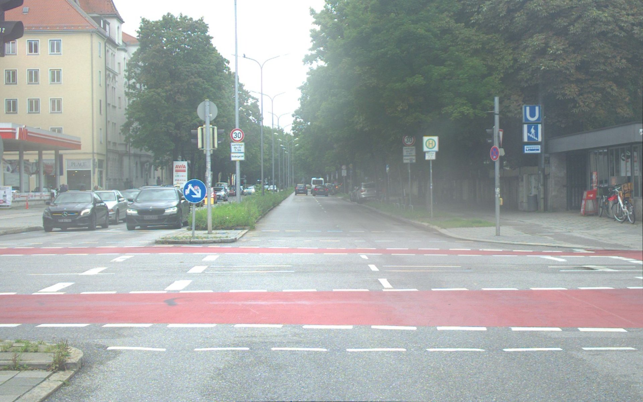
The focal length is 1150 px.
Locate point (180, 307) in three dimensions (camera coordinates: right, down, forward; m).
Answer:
(-1.71, 1.34, 14.05)

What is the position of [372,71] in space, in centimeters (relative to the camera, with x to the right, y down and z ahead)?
(214, -507, 4655)

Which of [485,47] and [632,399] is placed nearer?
[632,399]

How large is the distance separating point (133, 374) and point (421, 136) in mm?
45895

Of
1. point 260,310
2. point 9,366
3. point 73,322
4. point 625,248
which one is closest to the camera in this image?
point 9,366

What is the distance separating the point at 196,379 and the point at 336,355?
176cm

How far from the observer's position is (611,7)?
45.4 m

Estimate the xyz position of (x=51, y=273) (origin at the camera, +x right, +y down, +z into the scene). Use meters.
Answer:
(-4.56, 1.30, 19.53)

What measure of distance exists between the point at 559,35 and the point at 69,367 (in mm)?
39727

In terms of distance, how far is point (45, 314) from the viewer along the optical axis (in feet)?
44.0

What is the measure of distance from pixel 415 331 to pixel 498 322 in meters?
1.27

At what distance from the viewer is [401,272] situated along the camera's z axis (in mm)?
19178

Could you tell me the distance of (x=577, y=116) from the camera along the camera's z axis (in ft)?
158

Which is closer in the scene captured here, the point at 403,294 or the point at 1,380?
the point at 1,380

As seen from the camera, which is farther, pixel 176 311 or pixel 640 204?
pixel 640 204

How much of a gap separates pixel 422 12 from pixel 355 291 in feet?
109

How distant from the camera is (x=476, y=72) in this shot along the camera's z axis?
46.0 meters

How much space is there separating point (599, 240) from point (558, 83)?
18.3 m

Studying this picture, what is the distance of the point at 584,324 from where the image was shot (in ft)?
40.2

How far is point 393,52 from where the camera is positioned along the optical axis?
46.0 meters

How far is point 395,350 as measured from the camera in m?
10.5

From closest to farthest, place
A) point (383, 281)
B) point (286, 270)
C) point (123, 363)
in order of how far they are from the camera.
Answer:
1. point (123, 363)
2. point (383, 281)
3. point (286, 270)

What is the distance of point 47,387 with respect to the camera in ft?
27.6
